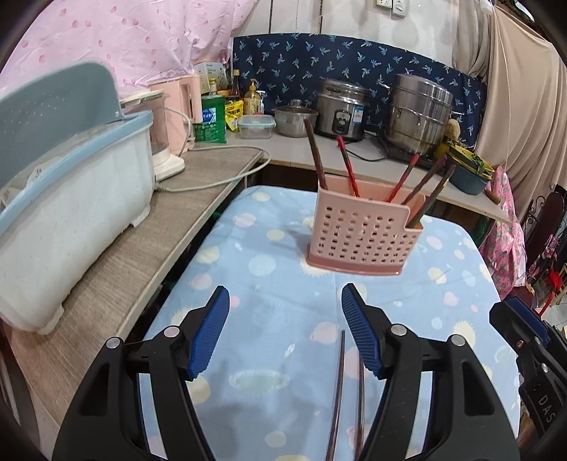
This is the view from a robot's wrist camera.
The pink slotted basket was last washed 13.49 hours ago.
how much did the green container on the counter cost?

can't tell from the photo

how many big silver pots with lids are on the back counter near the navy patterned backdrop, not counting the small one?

two

Tell me how far into the scene the pink holder near column 361, row 234 sits, measured from the camera.

Roughly 12.4 inches.

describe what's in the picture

Dark gripper fingers reach over a table with a light blue spotted cloth, where a pink slotted basket holds chopsticks or similar sticks, with a counter of cookware and bottles behind and a large pale plastic tub on the left.

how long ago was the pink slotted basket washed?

13.49 hours ago

